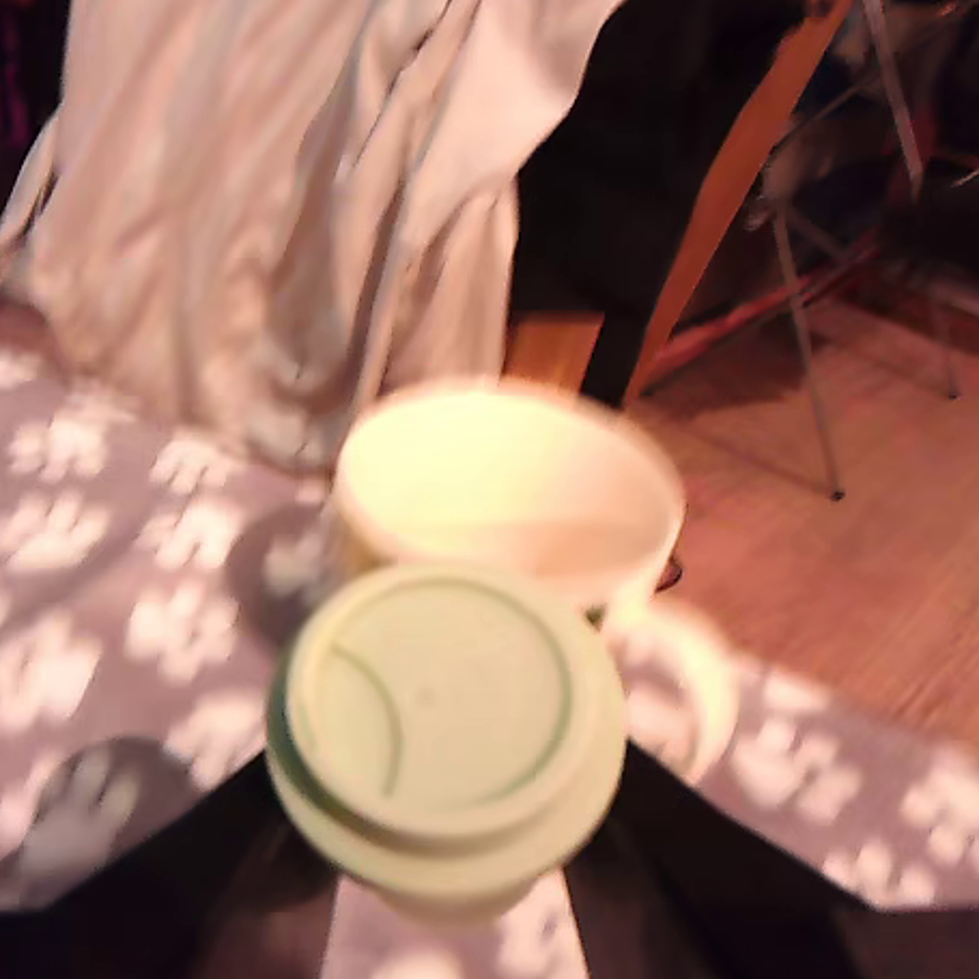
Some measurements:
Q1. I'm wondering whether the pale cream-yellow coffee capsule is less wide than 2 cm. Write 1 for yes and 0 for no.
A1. 0

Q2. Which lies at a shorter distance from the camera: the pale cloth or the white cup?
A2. white cup

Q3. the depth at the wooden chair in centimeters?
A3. 65.1

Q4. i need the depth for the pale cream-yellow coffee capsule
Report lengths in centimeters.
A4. 8.8

